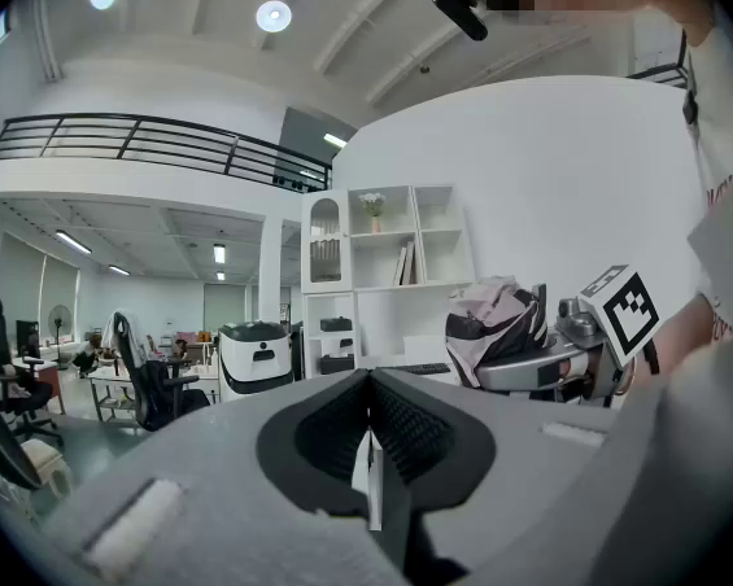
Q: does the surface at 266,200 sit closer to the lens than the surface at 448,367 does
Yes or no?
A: no
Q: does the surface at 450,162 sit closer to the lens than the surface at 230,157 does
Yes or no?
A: yes
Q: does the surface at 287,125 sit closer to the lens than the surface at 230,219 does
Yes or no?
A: no
